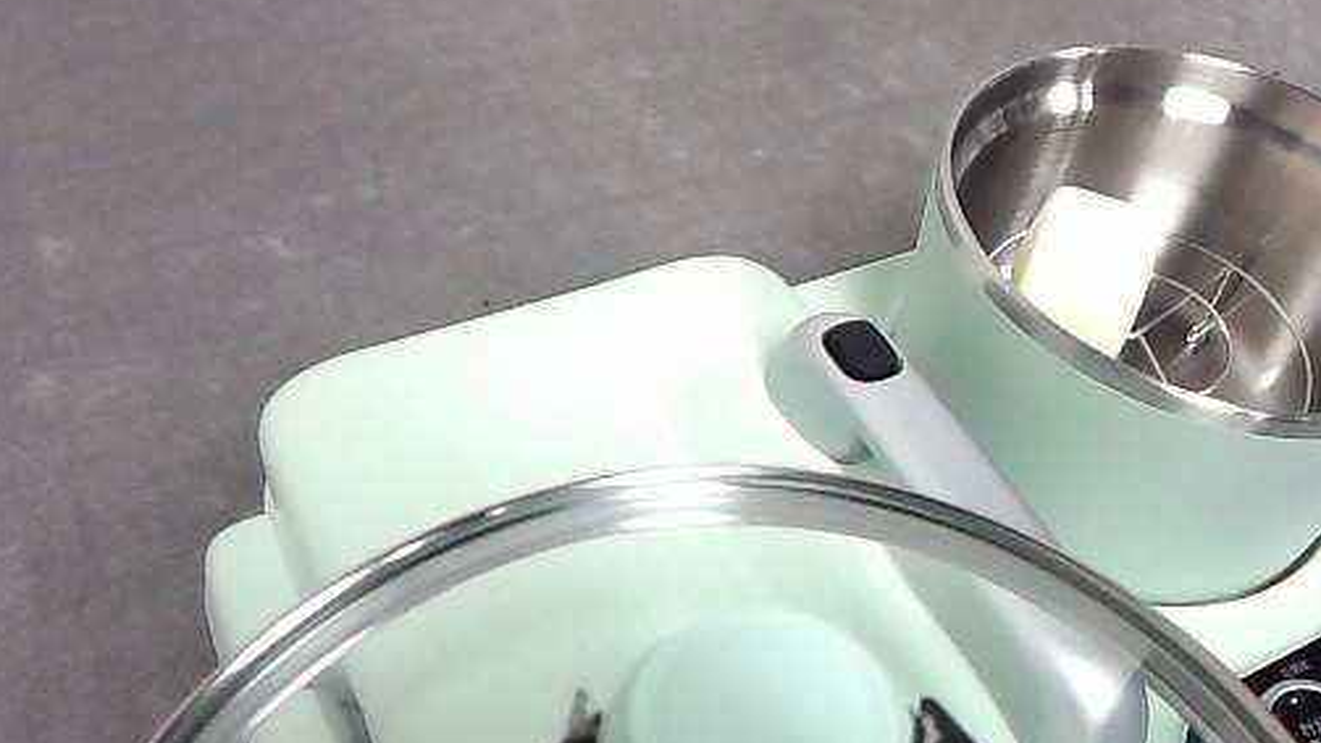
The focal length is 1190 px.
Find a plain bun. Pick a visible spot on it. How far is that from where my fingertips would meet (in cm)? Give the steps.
Where the fingertips would meet: at (760, 704), depth ~ 13.3 cm
Plain bun: at (1083, 266), depth ~ 35.0 cm
Forward = object depth - fingertip depth = 35.0 - 13.3 = 21.7 cm
Right of the fingertips ~ 9.5 cm
Down from the fingertips ~ -8.5 cm
Straight-line distance = sqrt(forward**2 + right**2 + down**2) = sqrt(21.7**2 + 9.5**2 + (-8.5)**2) = 25.2 cm
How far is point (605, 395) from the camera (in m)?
0.34
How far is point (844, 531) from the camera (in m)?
0.19
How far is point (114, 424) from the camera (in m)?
0.42
